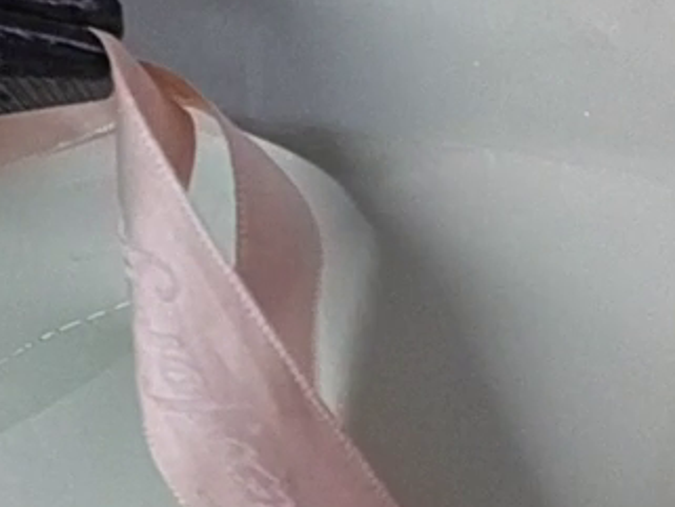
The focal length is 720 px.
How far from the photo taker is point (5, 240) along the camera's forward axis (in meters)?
0.138

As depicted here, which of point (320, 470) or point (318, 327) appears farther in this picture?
point (318, 327)

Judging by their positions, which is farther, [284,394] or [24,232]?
[24,232]

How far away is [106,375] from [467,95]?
8.4 cm

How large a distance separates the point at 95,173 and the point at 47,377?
0.133 feet

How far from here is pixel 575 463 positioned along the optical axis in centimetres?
11.2

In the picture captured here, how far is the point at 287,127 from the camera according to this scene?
0.133 meters

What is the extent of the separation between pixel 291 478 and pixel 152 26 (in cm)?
9.7

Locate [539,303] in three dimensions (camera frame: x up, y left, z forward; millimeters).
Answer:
(-8, -34, 118)

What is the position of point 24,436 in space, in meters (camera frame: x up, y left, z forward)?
(-0.034, 0.060, 0.126)

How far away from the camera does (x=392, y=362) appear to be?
0.402 feet

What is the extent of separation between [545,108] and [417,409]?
0.057 meters

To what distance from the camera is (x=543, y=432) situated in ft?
0.375

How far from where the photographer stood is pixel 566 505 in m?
0.111

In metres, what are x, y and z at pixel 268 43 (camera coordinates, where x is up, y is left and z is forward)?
(0.041, 0.013, 0.135)

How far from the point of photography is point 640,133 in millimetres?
117

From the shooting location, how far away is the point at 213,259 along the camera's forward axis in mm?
85

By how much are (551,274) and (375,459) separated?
1.72 inches

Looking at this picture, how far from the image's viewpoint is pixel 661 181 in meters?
0.115

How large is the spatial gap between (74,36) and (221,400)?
1.98 inches

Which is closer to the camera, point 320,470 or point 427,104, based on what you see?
point 320,470
